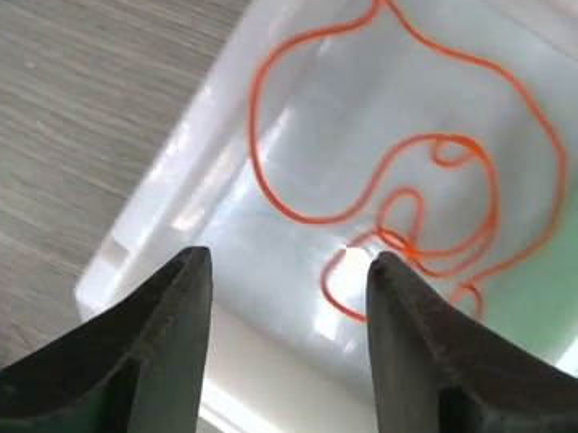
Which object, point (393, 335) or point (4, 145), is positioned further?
point (4, 145)

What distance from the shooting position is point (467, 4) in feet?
0.745

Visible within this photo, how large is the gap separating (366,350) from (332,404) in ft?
0.078

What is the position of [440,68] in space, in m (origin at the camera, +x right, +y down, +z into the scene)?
(0.052, -0.051, 0.234)

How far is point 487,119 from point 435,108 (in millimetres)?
18

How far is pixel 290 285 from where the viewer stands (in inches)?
10.29

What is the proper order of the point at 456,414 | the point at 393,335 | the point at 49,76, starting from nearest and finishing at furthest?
the point at 456,414 < the point at 393,335 < the point at 49,76

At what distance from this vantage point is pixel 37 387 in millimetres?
76

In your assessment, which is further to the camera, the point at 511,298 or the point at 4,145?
the point at 4,145

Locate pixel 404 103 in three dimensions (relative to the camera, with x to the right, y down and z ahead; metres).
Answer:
(0.040, -0.039, 0.239)

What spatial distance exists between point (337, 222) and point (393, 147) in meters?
0.034

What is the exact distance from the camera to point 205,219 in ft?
0.850

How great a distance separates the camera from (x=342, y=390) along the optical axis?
0.264m

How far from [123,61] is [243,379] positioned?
12.2 cm

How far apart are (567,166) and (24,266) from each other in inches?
8.23

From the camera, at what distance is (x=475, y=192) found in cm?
24.2

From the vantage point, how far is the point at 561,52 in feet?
0.734

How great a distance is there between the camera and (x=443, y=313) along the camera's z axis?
10.5 cm

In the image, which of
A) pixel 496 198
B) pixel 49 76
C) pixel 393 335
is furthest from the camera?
pixel 49 76

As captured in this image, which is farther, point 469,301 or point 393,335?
point 469,301

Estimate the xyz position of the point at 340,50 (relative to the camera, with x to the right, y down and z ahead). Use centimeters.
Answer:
(1.8, -5.8, 23.9)

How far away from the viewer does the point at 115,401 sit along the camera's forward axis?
7.4 centimetres
